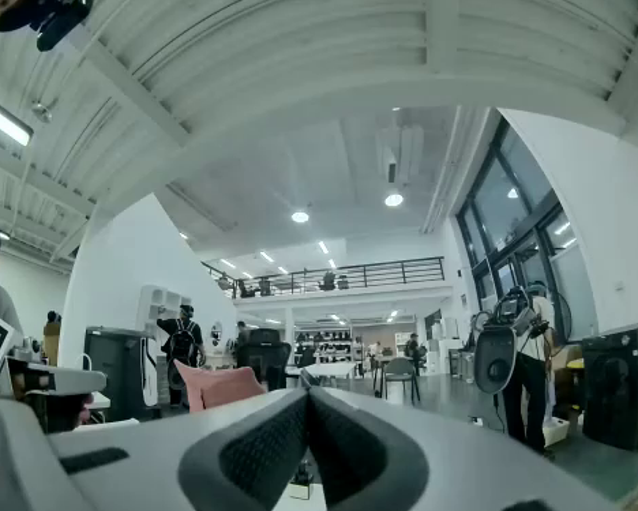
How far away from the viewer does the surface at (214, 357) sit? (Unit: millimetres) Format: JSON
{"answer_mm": 3722}
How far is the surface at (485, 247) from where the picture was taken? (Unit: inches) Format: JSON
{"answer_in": 158.0}
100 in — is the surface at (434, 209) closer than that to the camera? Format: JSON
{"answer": false}
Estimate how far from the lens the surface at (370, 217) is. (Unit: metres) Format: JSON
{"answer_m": 6.856}
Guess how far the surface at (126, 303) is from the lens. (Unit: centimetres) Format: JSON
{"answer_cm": 229.5}
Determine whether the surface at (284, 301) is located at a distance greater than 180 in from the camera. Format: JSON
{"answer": true}
